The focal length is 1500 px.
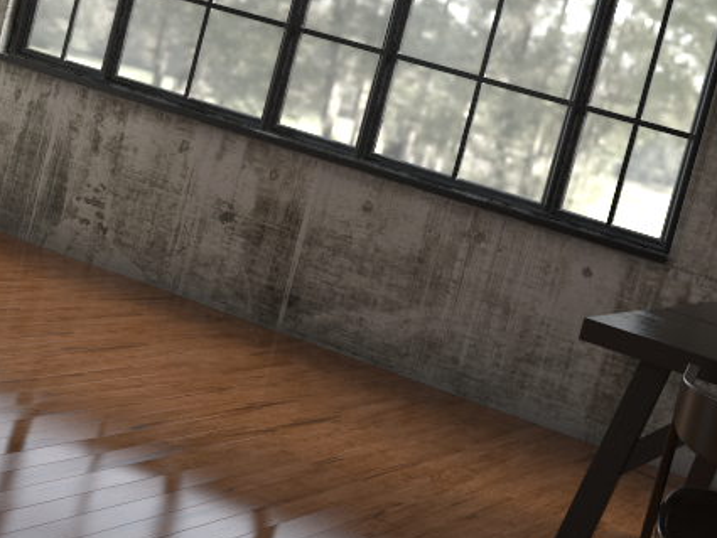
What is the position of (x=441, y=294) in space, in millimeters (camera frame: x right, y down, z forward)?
(428, 130, 7741)

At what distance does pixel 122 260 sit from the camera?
28.5 ft

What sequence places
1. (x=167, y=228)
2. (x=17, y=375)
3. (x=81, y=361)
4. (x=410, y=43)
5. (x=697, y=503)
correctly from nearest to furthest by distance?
(x=697, y=503), (x=17, y=375), (x=81, y=361), (x=410, y=43), (x=167, y=228)

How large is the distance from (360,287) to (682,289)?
1760 millimetres

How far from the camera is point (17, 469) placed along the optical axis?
16.5 ft

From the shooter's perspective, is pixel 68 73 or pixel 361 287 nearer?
pixel 361 287

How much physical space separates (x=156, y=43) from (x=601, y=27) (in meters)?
2.68

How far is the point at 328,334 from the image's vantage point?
8.05 m

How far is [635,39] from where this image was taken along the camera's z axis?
7.34 metres

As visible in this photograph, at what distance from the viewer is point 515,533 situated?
5.60m

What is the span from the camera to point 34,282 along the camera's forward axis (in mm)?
7912

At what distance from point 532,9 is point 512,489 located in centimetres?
266

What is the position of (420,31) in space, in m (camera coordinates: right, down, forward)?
(0.33, -1.26, 7.89)

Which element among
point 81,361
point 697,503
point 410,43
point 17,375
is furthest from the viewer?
point 410,43

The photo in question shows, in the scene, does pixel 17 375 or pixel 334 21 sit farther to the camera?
pixel 334 21

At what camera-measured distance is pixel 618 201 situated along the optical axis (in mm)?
7384

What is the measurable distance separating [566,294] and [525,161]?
2.41ft

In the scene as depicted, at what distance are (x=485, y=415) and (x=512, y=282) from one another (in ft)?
2.26

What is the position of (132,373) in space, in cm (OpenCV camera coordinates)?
(-95, 44, 658)

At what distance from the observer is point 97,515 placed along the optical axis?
15.7 ft

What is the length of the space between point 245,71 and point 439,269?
1648mm

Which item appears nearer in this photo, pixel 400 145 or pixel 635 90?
pixel 635 90

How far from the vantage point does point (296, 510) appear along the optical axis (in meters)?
5.28
